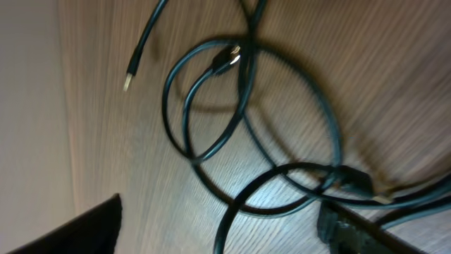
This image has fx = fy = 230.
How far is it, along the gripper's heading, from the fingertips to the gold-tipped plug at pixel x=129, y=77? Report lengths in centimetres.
About 18.2 centimetres along the axis.

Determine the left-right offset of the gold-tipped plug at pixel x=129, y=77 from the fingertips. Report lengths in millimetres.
It comes to 106 millimetres left.

